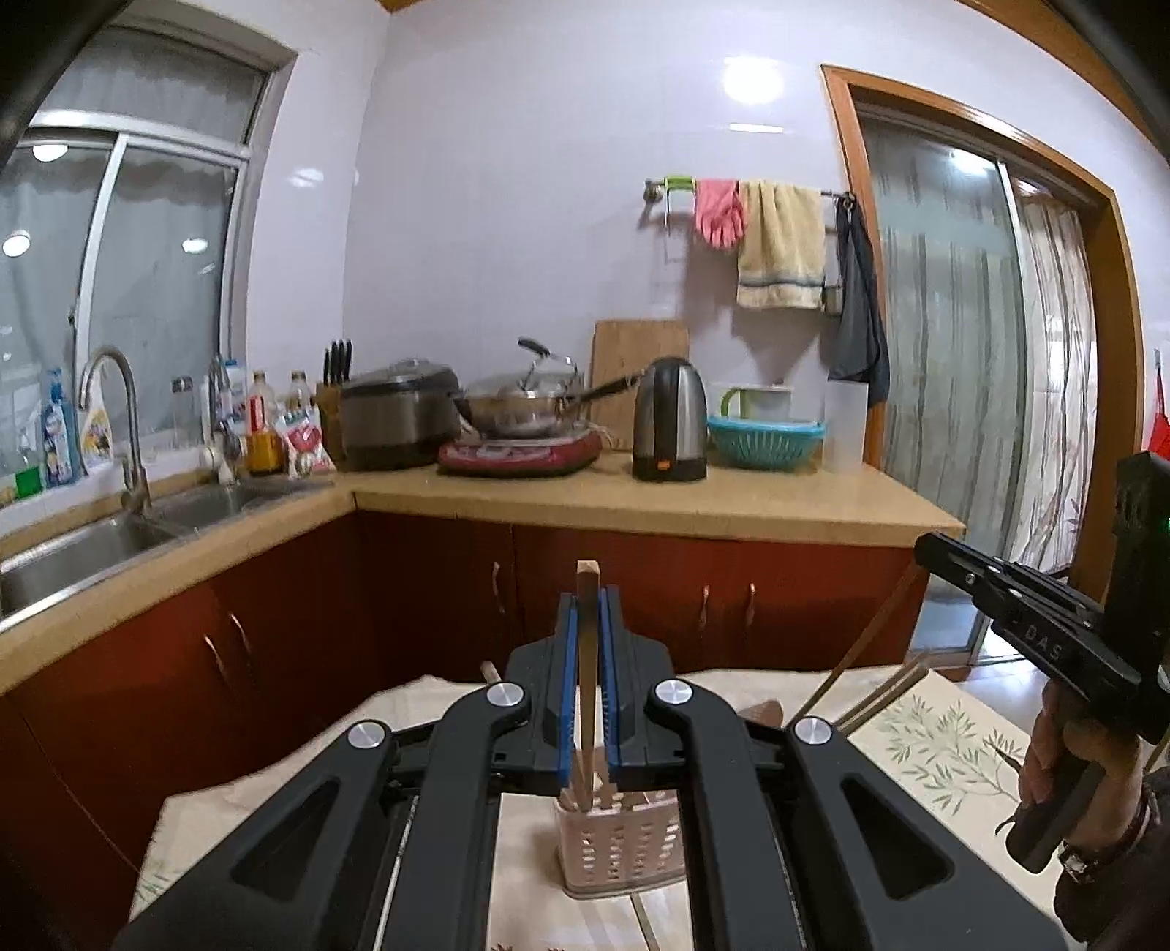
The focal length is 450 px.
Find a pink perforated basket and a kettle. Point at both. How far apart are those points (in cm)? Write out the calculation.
Pink perforated basket: pixel (621, 849), depth ~ 23.6 cm
Kettle: pixel (670, 420), depth ~ 78.6 cm
Offset in the image plane ~ 39.5 cm
Depth offset = 78.6 - 23.6 = 55.0 cm
Total distance = sqrt(offset in the image plane**2 + depth offset**2) = sqrt(39.5**2 + 55.0**2) = 67.7 cm
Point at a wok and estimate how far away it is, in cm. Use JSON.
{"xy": [521, 409], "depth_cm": 90.2}
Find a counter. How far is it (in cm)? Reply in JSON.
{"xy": [841, 500], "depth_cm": 70.6}
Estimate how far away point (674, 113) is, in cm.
95.6
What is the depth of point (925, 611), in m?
1.359
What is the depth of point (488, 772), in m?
0.061
